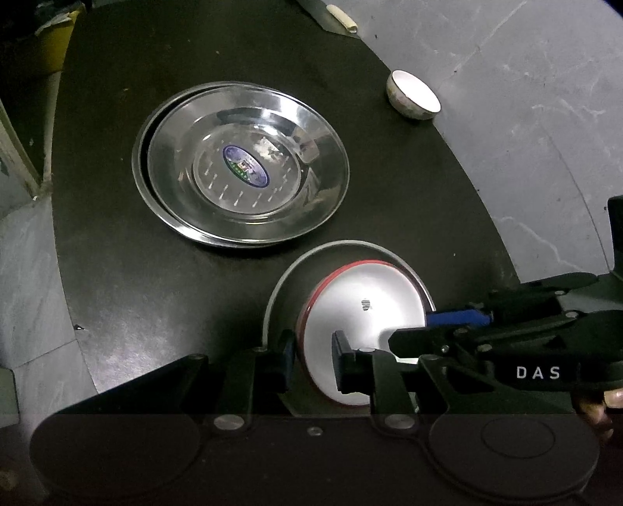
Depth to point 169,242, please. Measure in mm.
192 mm
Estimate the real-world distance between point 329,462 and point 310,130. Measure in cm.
25.4 cm
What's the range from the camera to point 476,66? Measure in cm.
28.7 cm
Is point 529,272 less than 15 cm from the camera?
No
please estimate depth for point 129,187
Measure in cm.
18.9 cm
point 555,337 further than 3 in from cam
Yes
